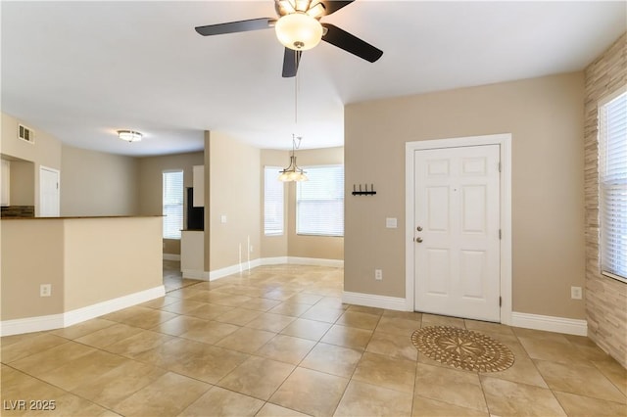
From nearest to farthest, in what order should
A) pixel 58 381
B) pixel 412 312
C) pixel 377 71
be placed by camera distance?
1. pixel 58 381
2. pixel 377 71
3. pixel 412 312

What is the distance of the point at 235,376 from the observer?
220 centimetres

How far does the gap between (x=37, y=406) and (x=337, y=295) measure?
3273 millimetres

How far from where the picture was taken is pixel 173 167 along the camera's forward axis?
7375 mm

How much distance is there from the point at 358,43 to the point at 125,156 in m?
7.82

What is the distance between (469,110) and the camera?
3.33 m

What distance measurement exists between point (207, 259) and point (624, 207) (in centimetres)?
551

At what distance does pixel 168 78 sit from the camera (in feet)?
10.2

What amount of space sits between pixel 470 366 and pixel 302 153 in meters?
5.34

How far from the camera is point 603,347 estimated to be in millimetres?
2582

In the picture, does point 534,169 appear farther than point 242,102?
No

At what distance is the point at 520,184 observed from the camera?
3129 mm

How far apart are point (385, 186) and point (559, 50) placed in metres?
2.09

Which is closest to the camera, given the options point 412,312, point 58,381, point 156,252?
point 58,381

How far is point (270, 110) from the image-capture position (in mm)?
4098

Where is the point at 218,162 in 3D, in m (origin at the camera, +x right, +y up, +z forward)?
(-1.83, 0.88, 5.39)

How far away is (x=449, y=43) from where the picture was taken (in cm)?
244

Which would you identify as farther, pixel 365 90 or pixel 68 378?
pixel 365 90

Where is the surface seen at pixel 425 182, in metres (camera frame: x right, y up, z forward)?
(1.43, 0.33, 3.54)

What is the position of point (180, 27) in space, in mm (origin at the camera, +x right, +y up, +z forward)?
(-1067, 1453, 2238)

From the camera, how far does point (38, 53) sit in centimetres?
259

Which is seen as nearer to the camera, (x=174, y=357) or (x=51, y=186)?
(x=174, y=357)

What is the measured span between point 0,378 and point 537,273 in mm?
5022
